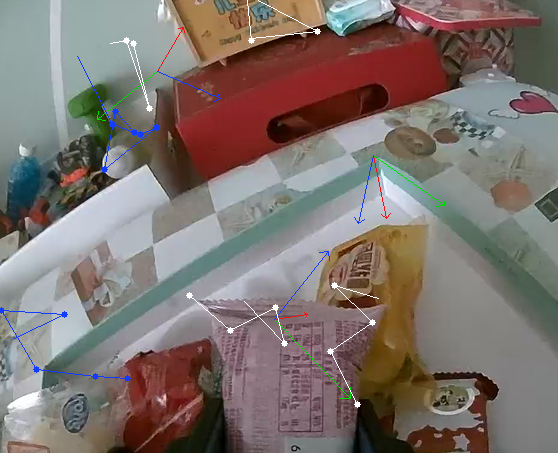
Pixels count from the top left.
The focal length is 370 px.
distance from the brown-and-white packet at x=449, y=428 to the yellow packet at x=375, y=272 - 2.8 inches
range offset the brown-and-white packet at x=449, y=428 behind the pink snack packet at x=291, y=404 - 0.9 inches
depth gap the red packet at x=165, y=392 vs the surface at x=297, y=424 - 2.2 inches
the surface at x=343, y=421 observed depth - 3.6 inches
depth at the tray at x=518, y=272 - 6.2 inches
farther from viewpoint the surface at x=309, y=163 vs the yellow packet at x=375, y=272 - the surface at x=309, y=163
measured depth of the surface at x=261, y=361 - 4.1 inches
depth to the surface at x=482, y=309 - 6.9 inches
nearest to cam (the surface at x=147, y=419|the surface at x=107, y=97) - the surface at x=147, y=419
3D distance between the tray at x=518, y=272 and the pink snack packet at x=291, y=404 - 5.4 inches
